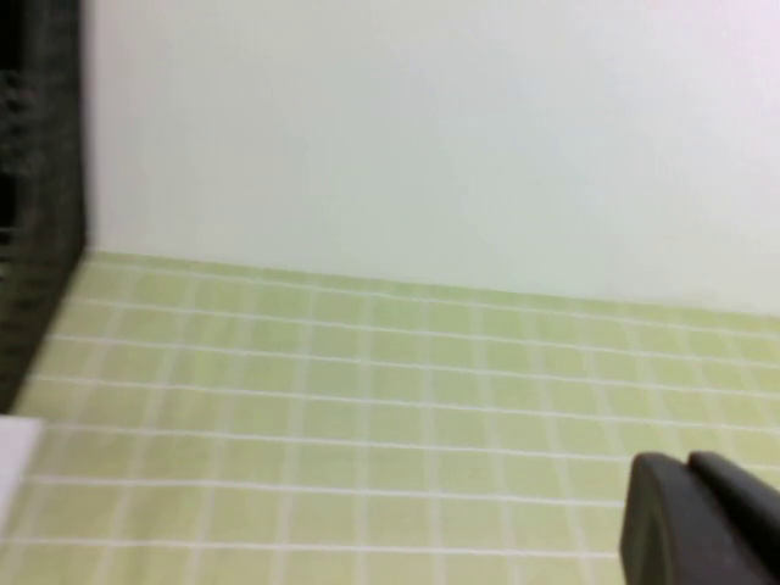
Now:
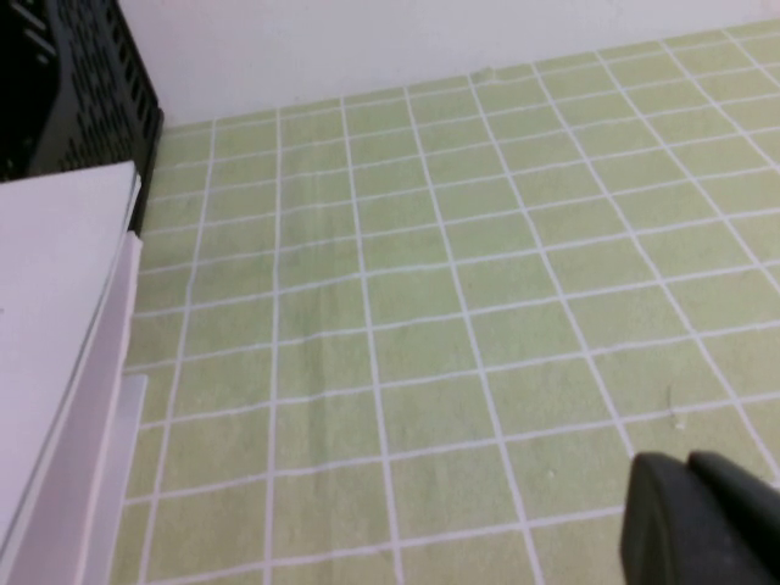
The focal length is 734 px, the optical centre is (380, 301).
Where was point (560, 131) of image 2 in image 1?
[426, 371]
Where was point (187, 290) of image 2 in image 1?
[53, 455]
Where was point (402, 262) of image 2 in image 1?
[252, 479]
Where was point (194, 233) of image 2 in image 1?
[78, 387]
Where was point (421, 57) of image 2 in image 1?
[334, 255]
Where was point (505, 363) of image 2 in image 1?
out of view
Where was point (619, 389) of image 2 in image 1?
out of view
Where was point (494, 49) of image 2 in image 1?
[398, 266]
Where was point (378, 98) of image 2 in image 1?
[288, 279]
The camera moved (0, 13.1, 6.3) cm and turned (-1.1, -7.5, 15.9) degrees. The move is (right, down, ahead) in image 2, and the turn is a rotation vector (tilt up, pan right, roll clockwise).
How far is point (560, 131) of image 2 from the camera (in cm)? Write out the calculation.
In image 1: (426, 371)
Lens distortion: small
With the camera's turn undone = (426, 371) rotated by (1.1, 7.5, -15.9) degrees = (538, 329)
Disparity in y = 329 − 131 = 198 px
Pixels from centre = 329 − 301 = 28 px
Depth = (focal length × move down − pixels from centre × move ahead) / disparity = (734 × 13.1 − 28 × 6.3) / 198 = (9615.4 − 176.4) / 198 = 9439 / 198 = 47.7 cm
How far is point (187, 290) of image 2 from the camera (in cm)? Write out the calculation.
In image 1: (53, 455)
Lens distortion: small
With the camera's turn undone = (53, 455) rotated by (1.1, 7.5, -15.9) degrees = (212, 501)
Disparity in y = 501 − 290 = 211 px
Pixels from centre = 501 − 301 = 200 px
Depth = (focal length × move down − pixels from centre × move ahead) / disparity = (734 × 13.1 − 200 × 6.3) / 211 = (9615.4 − 1260) / 211 = 8355.4 / 211 = 39.6 cm
